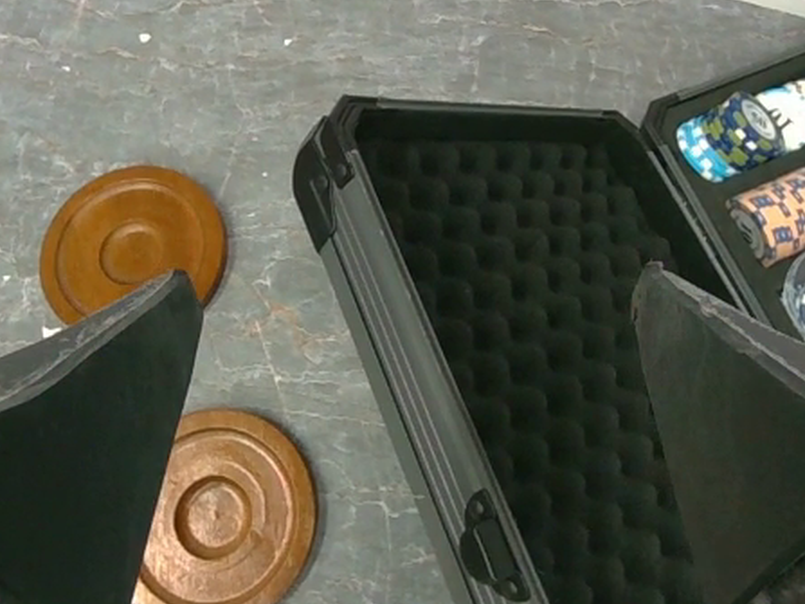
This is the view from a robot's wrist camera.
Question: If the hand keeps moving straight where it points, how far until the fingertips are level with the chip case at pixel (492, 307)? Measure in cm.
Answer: About 8.7 cm

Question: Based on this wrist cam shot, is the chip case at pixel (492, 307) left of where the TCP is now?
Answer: No

